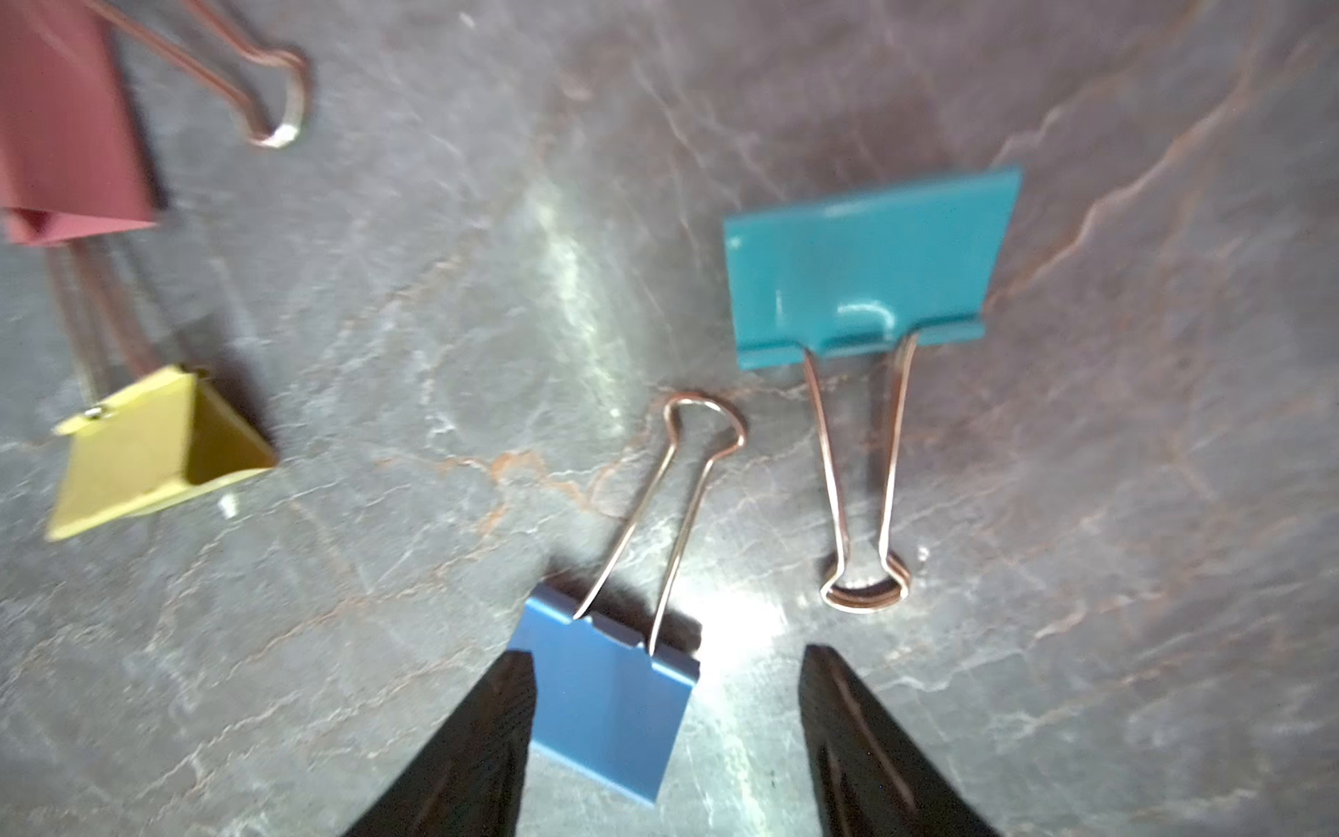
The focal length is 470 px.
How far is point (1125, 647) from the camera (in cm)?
11.8
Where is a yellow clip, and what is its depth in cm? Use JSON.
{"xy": [164, 446], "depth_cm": 12.3}
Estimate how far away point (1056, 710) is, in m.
0.12
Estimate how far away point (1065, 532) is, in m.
0.11
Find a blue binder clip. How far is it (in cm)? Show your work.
Position in the image: (616, 687)
Opposite edges: (567, 763), (698, 394)
Size in the image = √((698 - 567)² + (763 - 394)²) = 392 px
True size ≈ 9.5 cm
Depth = focal length × true size / size in the image = 470 × 9.5 / 392 = 11.4 cm
